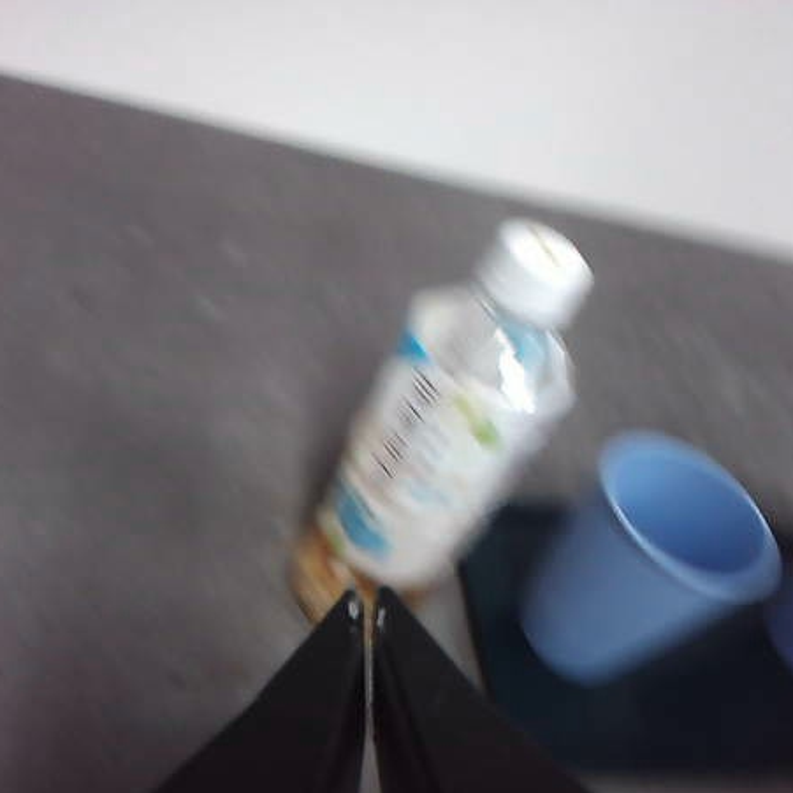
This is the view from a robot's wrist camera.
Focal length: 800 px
Q: How far does the bottle sit to either side of the jaws (mm)?
A: right by 35
Q: Find the distance between the bottle and the camera. In mm, please.
A: 270
